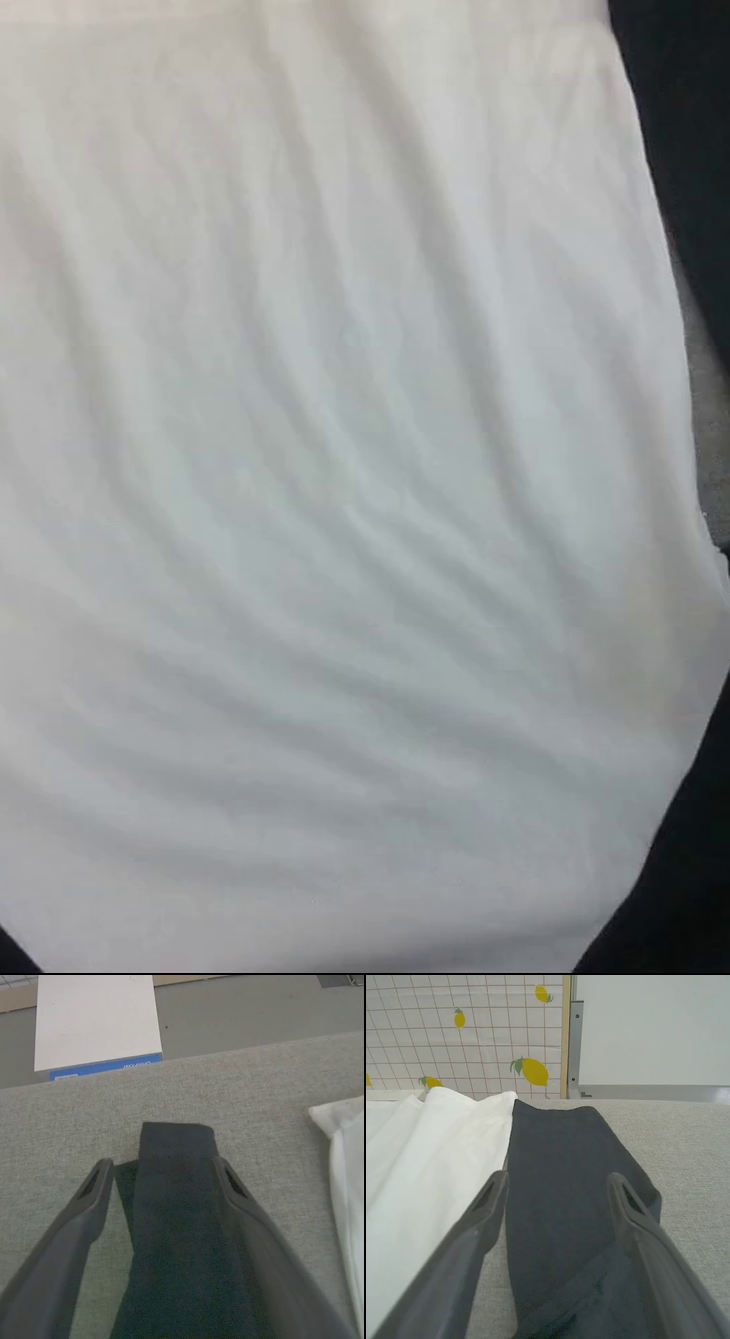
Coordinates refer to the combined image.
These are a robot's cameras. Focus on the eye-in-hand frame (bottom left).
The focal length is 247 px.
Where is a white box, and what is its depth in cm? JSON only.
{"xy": [95, 1021], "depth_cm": 43.8}
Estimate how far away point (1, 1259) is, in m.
0.132
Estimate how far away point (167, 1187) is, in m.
0.130
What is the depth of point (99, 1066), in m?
0.423
